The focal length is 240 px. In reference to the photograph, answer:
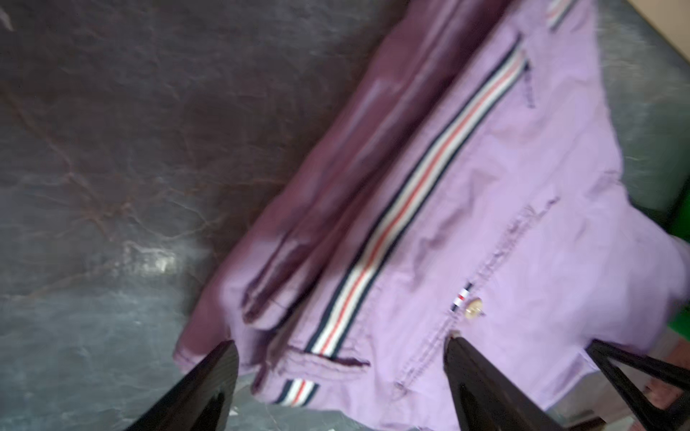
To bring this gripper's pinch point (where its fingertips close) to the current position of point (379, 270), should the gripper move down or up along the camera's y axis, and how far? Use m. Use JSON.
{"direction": "up", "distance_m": 0.026}

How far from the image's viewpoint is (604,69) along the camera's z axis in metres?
0.152

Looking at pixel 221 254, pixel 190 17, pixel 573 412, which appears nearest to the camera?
pixel 190 17

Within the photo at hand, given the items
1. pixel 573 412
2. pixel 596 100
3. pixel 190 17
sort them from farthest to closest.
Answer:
pixel 573 412, pixel 596 100, pixel 190 17

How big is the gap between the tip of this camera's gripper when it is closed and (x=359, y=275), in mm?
29

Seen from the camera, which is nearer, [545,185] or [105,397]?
[105,397]

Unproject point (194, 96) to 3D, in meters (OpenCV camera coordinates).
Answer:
(-0.055, -0.041, 0.089)

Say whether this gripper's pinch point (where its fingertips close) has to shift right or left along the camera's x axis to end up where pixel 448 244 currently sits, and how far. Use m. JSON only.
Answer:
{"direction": "right", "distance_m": 0.054}

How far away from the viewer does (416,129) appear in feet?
0.324

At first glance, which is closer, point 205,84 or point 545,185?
point 205,84

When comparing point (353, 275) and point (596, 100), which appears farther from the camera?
point (596, 100)

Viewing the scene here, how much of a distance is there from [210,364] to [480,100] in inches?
5.24

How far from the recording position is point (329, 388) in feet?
0.403

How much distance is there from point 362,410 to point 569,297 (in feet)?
0.603

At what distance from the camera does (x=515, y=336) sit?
189 millimetres

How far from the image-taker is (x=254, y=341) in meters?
0.111

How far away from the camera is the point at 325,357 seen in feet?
0.368

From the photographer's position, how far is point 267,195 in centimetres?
11.0

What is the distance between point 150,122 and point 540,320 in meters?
0.276

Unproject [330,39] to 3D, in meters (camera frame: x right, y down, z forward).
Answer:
(-0.005, -0.066, 0.098)

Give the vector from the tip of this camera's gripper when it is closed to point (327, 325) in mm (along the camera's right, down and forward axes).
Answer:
(-7, -3, 13)

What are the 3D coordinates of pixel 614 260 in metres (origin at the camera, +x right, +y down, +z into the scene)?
(0.220, 0.036, 0.195)

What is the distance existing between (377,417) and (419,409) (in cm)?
3.7

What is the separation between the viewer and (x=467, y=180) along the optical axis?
0.113 metres

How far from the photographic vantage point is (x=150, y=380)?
0.120 metres

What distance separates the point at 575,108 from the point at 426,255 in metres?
0.110

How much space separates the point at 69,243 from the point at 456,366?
5.92 inches
